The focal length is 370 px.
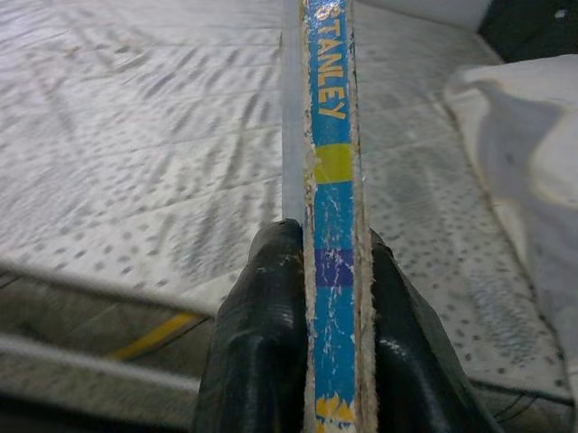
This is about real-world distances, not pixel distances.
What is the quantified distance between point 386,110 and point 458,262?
345mm

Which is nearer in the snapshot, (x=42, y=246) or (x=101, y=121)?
(x=42, y=246)

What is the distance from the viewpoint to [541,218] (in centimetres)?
39.2

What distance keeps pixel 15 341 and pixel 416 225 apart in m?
0.41

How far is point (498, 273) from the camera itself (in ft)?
1.35

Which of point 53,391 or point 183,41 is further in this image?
point 183,41

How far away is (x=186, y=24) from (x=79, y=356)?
0.68 meters

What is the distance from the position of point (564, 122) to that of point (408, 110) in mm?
285

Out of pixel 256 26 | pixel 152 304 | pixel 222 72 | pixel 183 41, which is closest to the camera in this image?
pixel 152 304

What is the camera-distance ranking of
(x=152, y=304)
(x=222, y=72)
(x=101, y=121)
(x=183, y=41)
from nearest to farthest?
(x=152, y=304), (x=101, y=121), (x=222, y=72), (x=183, y=41)

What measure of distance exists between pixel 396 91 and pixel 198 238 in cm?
56.3

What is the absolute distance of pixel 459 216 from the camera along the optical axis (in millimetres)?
480

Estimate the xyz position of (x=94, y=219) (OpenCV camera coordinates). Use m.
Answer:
(-0.182, 0.003, 0.336)

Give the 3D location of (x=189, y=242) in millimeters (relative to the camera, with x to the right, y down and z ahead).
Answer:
(-96, 24, 340)

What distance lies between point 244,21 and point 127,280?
0.74 m

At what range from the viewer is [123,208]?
0.35 meters

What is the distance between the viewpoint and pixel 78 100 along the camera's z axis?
0.47 m

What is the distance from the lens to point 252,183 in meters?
0.42

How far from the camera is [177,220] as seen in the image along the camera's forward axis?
14.02 inches

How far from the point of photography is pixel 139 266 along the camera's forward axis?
1.023 ft

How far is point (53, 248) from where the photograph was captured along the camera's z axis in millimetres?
307

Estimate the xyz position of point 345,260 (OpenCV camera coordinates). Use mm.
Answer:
(9, 7, 62)

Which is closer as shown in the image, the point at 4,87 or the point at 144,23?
the point at 4,87
